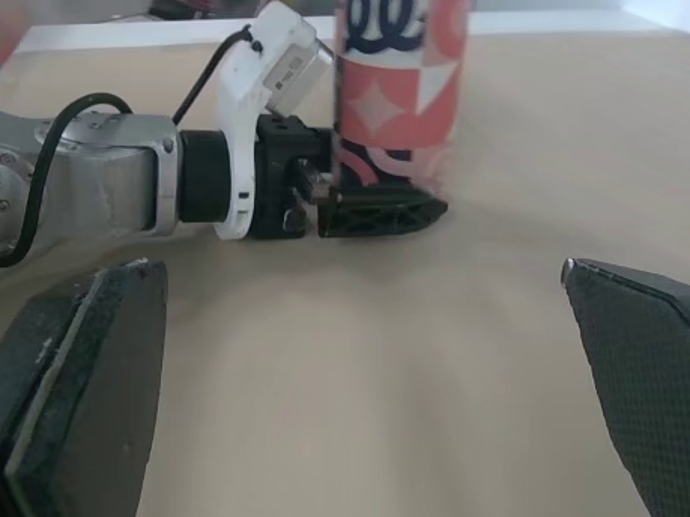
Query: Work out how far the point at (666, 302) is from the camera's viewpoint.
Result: 7.8 cm from the camera.
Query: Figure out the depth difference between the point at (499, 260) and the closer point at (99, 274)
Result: That's about 23.7 cm.
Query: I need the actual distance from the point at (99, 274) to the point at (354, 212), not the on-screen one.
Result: Around 23.0 cm, point to point.
